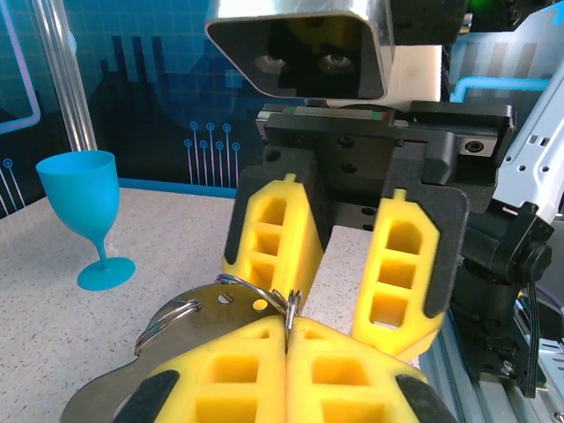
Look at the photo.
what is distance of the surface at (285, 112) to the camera around 0.143 meters
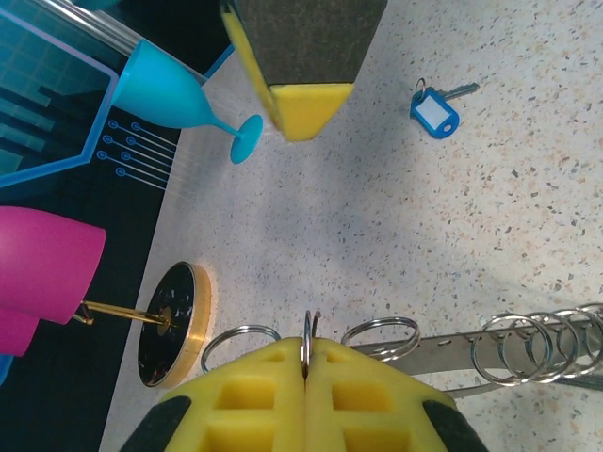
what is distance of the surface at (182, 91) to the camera around 0.415 meters
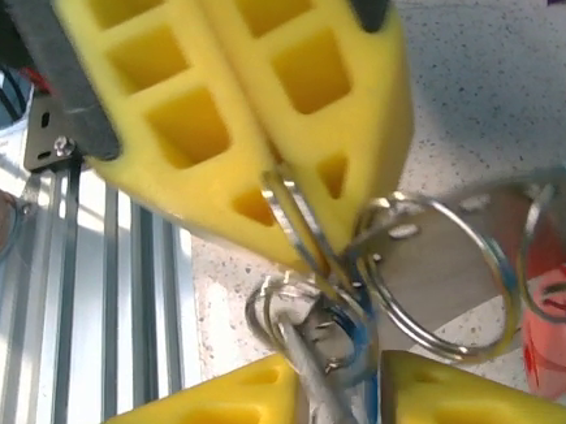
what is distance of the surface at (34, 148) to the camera around 0.392 meters
